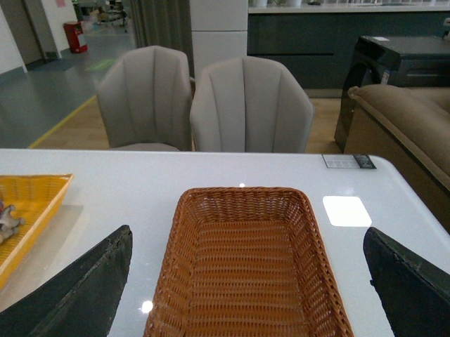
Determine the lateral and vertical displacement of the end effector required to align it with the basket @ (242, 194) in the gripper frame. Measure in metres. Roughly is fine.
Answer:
right 0.03, then down 0.24
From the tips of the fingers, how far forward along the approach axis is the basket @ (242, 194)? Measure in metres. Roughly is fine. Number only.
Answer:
0.37
